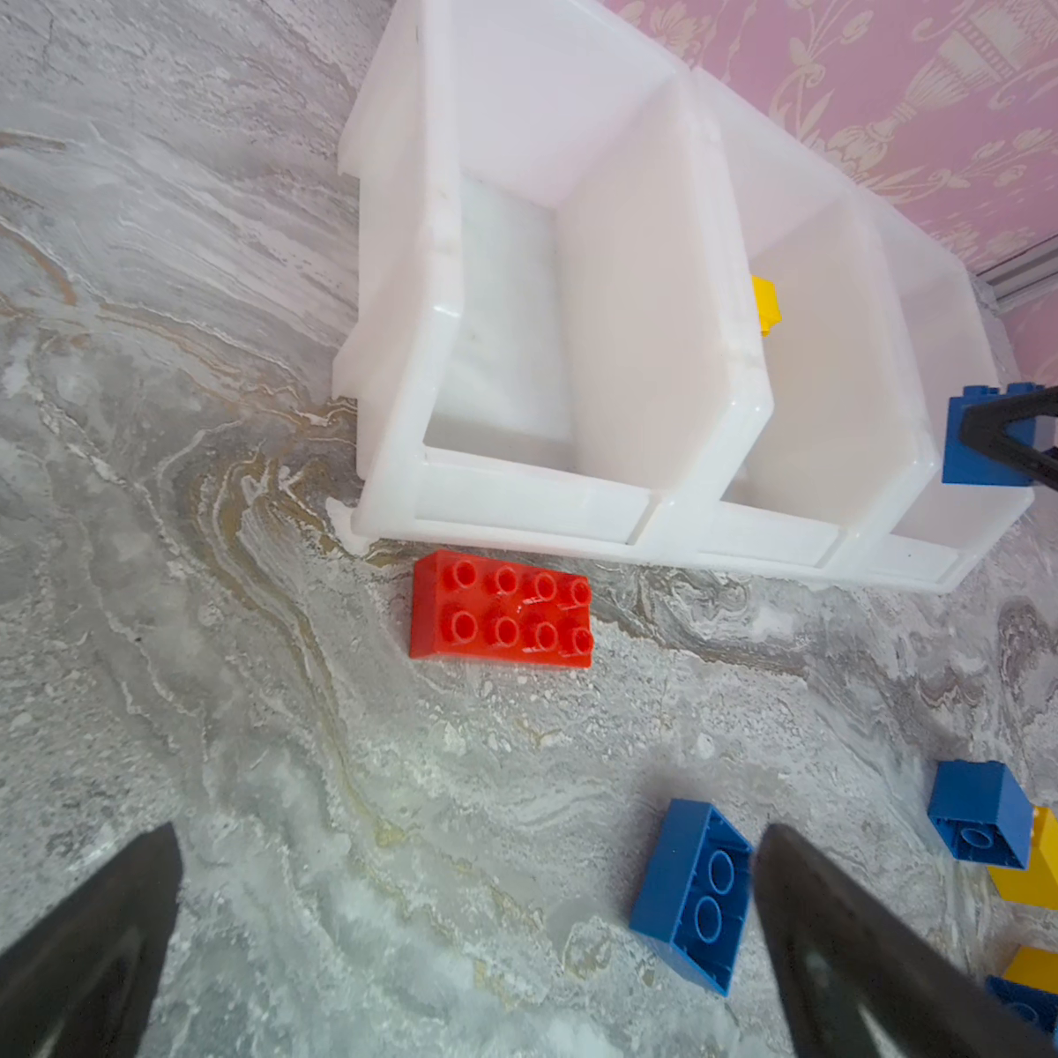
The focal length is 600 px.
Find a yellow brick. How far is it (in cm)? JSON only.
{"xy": [1046, 887], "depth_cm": 32.7}
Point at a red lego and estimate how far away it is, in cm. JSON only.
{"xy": [505, 611], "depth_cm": 20.2}
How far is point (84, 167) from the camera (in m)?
0.186
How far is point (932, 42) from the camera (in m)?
0.429
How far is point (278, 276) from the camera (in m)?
0.211
